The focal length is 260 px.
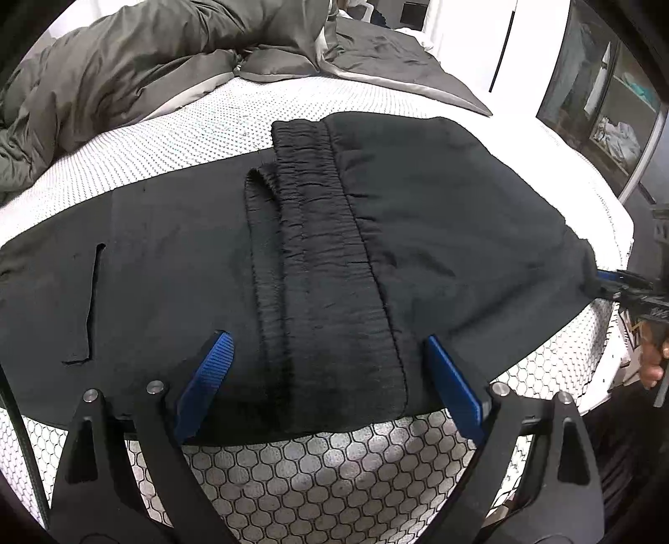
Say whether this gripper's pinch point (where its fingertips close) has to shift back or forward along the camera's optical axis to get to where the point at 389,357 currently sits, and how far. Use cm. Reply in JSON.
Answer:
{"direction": "back", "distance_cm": 2.8}

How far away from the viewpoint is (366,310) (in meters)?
0.12

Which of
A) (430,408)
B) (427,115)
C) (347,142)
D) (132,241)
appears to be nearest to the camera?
(430,408)

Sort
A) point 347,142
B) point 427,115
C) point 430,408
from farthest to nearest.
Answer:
point 427,115 → point 347,142 → point 430,408

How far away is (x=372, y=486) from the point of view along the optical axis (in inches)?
3.63

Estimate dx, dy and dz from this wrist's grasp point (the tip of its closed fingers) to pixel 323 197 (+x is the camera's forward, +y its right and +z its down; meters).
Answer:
(0.020, -0.001, -0.080)

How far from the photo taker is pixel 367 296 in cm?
11.9

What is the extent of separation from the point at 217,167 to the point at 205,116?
258mm

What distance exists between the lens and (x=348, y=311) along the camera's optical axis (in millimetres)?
115

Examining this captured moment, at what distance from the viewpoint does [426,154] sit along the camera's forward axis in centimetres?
19.3

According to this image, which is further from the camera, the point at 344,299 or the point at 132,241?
the point at 132,241

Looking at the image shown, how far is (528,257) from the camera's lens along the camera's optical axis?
15.1 centimetres

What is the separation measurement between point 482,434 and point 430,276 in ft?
0.30

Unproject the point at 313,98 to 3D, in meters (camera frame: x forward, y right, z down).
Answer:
(0.408, -0.022, -0.325)

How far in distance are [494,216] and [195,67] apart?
24.76 inches

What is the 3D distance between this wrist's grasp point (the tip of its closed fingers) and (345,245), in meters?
0.05

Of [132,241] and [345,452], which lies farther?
[132,241]

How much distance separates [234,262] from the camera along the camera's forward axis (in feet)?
0.47

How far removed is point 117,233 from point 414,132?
263 millimetres

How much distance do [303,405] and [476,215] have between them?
0.551 ft

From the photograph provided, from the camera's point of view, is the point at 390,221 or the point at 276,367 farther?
the point at 390,221

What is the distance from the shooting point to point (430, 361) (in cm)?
9.9

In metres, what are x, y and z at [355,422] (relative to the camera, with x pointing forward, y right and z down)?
(0.091, 0.012, 0.059)

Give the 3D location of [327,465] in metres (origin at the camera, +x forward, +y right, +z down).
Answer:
(0.099, 0.001, 0.091)

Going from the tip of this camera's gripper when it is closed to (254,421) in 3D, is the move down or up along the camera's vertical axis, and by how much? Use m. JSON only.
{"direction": "down", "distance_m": 0.031}

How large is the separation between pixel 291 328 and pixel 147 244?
122mm

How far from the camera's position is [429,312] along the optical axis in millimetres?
122
